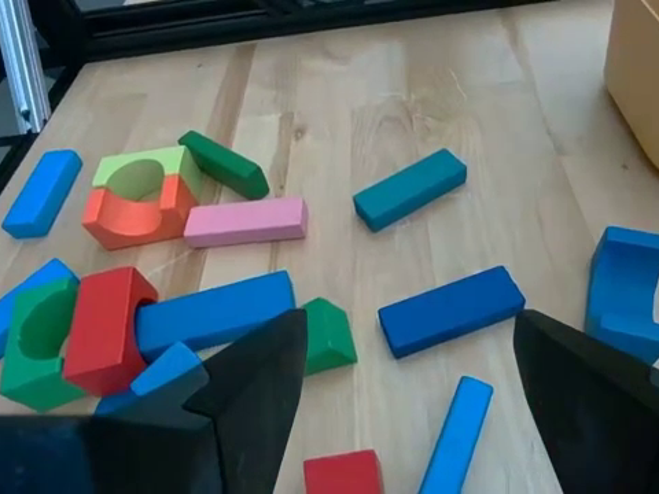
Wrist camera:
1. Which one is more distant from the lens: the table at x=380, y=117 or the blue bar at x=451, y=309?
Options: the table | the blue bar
the table
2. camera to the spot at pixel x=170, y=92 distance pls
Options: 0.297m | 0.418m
0.418m
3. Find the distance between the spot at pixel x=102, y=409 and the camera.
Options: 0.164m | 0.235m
0.235m
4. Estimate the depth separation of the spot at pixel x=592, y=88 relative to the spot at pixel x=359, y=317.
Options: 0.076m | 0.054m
0.076m
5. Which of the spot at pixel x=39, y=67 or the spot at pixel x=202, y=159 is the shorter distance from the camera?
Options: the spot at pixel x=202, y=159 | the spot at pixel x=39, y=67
the spot at pixel x=202, y=159
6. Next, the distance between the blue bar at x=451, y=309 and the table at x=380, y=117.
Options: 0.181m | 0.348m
0.181m
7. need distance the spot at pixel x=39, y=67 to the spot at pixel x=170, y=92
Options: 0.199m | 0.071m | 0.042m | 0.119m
0.119m
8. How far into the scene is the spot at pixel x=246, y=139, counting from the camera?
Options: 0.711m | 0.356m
0.356m
